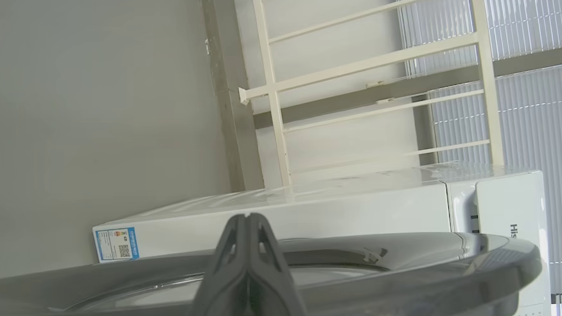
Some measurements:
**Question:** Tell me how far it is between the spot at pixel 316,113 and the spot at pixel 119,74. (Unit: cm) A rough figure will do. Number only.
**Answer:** 71

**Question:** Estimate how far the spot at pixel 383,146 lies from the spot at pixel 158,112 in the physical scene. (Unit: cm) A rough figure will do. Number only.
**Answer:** 79

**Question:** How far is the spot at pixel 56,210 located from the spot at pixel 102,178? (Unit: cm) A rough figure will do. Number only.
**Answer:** 13

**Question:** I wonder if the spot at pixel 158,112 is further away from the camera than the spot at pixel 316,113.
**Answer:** no

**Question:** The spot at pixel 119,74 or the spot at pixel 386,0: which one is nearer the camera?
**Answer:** spot at pixel 119,74

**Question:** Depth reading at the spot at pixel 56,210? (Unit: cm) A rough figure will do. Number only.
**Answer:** 56

